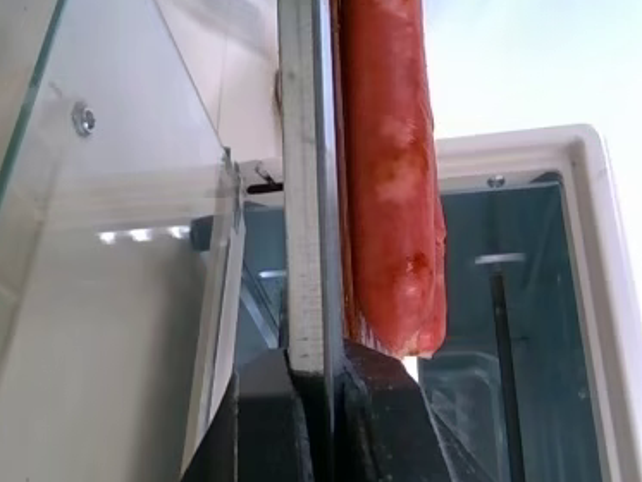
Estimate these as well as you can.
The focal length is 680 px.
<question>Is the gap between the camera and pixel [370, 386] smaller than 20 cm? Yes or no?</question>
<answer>yes</answer>
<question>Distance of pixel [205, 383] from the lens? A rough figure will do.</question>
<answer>About 28 cm.</answer>
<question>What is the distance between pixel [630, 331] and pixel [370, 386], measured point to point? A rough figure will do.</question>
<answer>That's roughly 20 cm.</answer>
